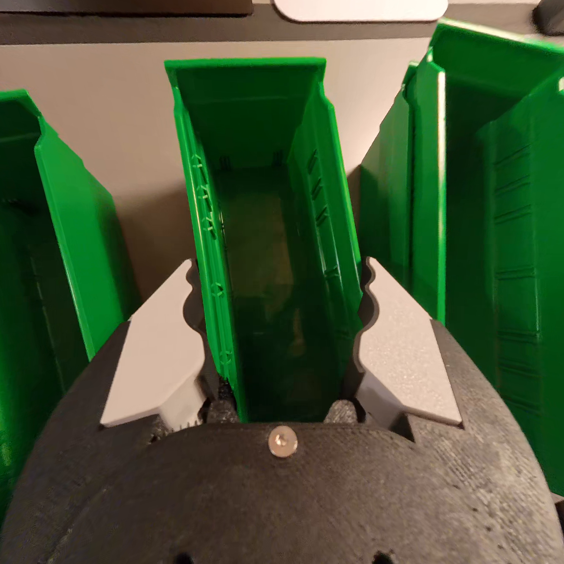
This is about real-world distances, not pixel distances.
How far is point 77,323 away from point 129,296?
6.4 centimetres

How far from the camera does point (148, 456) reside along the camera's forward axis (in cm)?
4.8

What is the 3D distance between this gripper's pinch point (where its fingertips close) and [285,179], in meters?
0.13

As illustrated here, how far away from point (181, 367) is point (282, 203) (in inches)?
8.13

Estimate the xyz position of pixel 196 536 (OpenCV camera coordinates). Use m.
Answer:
(-0.014, 0.042, 0.039)

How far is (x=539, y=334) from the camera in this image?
16.2 centimetres

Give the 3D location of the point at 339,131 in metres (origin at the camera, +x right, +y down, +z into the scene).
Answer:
(0.066, -0.172, 0.270)

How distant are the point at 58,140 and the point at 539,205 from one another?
0.33m

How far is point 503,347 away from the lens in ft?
0.60

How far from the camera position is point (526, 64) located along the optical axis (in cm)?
16.1

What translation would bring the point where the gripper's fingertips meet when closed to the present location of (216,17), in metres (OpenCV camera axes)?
(-0.073, -0.278, 0.111)

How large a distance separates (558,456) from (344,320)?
158mm

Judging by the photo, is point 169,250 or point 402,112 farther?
point 169,250

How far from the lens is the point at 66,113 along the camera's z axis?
0.23 meters

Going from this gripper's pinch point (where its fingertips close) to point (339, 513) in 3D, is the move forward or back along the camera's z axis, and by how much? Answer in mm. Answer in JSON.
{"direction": "back", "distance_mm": 111}

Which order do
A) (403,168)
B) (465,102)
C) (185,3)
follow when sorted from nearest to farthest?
(403,168) → (465,102) → (185,3)

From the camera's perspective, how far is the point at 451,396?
6.3 centimetres

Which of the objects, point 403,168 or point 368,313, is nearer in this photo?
point 368,313

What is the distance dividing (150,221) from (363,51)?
1.046 ft

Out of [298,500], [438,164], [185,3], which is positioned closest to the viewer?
[298,500]

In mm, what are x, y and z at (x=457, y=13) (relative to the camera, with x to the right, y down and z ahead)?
(228, -350, 308)

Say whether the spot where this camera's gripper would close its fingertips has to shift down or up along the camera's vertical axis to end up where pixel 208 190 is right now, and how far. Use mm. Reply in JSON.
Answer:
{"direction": "up", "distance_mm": 53}

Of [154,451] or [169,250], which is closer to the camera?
[154,451]

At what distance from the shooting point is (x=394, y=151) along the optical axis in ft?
0.61

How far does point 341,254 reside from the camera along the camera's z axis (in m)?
0.16

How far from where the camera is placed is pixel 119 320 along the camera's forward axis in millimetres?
169

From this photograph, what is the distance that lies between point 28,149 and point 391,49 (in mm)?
385
